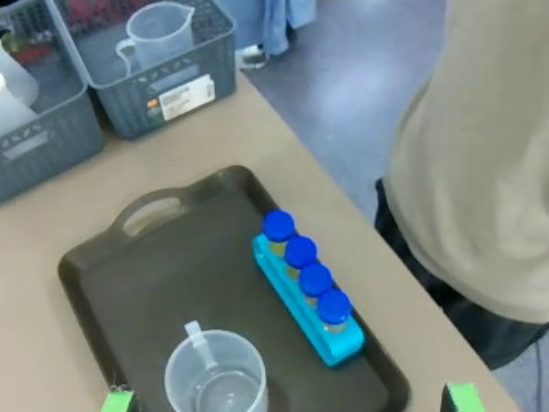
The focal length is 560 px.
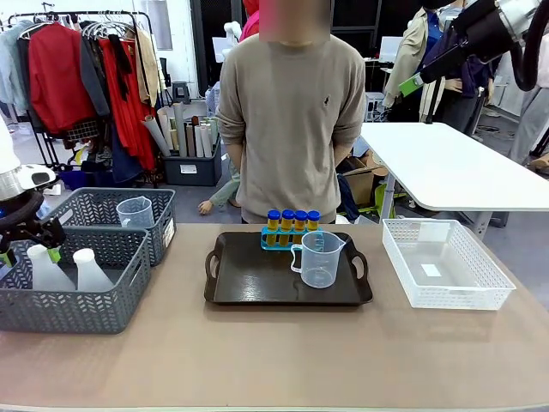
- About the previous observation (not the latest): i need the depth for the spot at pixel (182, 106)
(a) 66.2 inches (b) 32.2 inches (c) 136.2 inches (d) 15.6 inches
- (b) 32.2 inches
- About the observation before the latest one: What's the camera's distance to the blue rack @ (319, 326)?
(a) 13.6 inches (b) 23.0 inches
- (b) 23.0 inches
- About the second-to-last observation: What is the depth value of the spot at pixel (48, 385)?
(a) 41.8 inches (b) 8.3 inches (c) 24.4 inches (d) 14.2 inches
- (c) 24.4 inches
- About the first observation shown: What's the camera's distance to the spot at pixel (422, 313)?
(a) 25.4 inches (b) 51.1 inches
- (a) 25.4 inches
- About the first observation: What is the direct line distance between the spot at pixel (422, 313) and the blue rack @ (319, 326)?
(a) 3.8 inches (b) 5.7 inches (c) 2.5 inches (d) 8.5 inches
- (b) 5.7 inches
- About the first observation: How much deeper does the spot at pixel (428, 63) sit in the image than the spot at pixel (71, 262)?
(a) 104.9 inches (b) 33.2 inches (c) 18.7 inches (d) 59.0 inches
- (d) 59.0 inches
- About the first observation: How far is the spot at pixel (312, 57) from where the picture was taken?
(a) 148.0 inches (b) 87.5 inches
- (b) 87.5 inches
